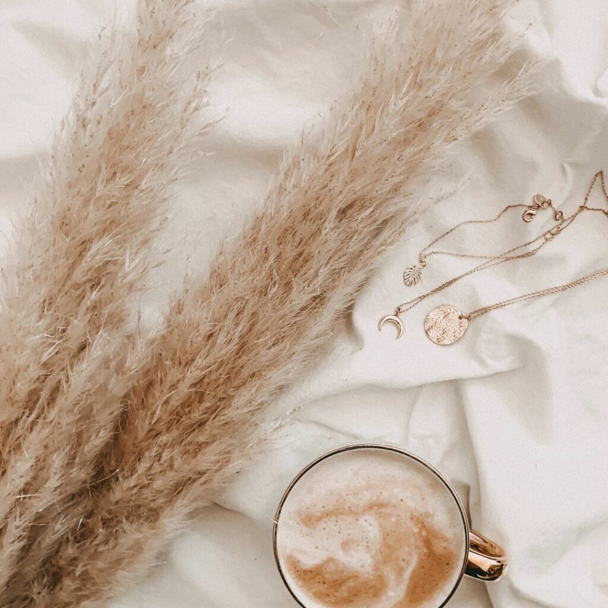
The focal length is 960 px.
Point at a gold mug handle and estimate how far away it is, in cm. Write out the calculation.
Pixel: (484, 559)
Edge pixels: (472, 530), (494, 580)
Size in the image = √((494 − 472)² + (580 − 530)²) = 55 px
True size ≈ 2.3 cm
Distance = focal length × true size / size in the image = 960 × 2.3 / 55 = 40.1 cm
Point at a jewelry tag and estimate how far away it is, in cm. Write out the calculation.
Pixel: (446, 325)
Edge pixels: (425, 331), (467, 319)
Size in the image = √((467 − 425)² + (331 − 319)²) = 44 px
True size ≈ 2.0 cm
Distance = focal length × true size / size in the image = 960 × 2.0 / 44 = 43.6 cm
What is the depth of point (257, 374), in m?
0.39
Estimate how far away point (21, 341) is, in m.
0.37
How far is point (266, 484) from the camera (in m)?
0.44
